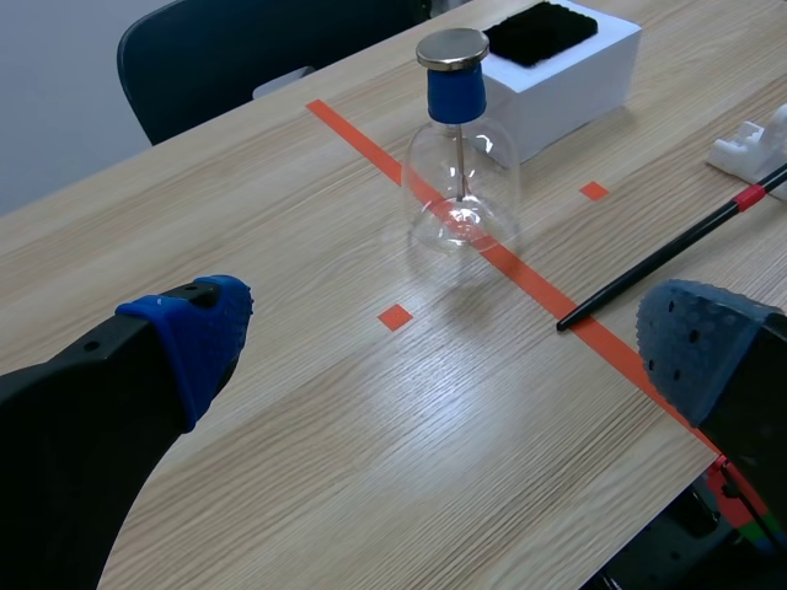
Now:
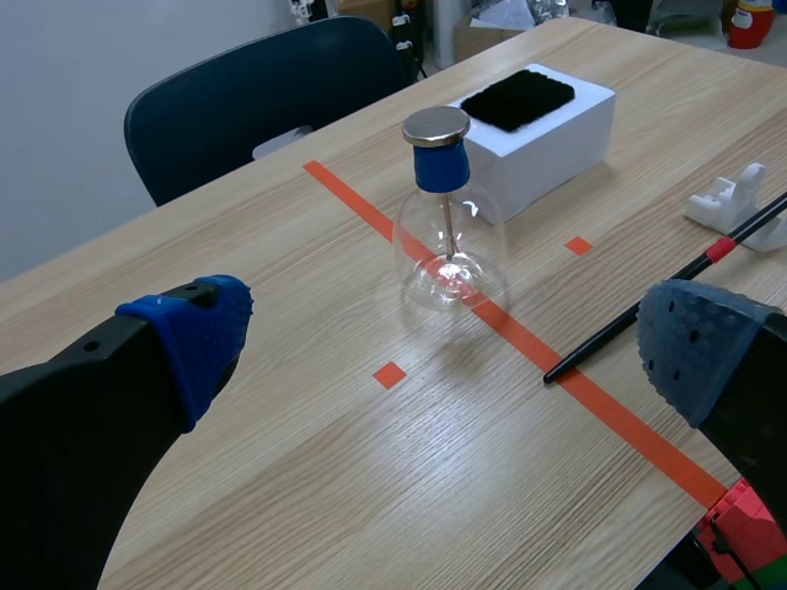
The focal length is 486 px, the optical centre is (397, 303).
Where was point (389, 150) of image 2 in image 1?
[397, 90]
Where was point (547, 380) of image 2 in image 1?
[561, 327]
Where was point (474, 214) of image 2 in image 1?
[488, 151]
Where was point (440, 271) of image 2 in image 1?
[450, 213]
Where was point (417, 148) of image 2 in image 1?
[431, 71]
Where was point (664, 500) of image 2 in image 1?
[675, 445]
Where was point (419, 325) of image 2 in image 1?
[427, 267]
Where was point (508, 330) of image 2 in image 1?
[519, 274]
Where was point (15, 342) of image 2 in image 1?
[8, 279]
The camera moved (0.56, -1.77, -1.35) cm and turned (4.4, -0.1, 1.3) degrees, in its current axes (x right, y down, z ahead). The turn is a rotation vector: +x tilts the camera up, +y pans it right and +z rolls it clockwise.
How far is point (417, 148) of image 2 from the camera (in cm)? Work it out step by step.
Match in image 1: (431, 71)
Lens distortion: small
Corrected for the turn = (431, 71) rotated by (-4.4, 0.1, -1.3) degrees = (426, 115)
Parallax in y = 115 - 148 = -33 px
Pixels from centre = 115 - 303 = -188 px
Depth = (focal length * move down - pixels from centre * move ahead) / parallax = (486 * (-1.77) - (-188) * (-1.35)) / (-33) = (-860.22 - 253.8) / (-33) = -1114.02 / (-33) = 33.8 cm
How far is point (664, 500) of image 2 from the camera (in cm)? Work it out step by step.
Match in image 1: (675, 445)
Lens distortion: small
Corrected for the turn = (675, 445) rotated by (-4.4, 0.1, -1.3) degrees = (687, 480)
Parallax in x = 687 - 664 = 23 px
Pixels from centre = 687 - 397 = 290 px
Depth = (focal length * move right - pixels from centre * move ahead) / parallax = (486 * 0.56 - 290 * (-1.35)) / 23 = (272.16 - (-391.5)) / 23 = 663.66 / 23 = 28.9 cm
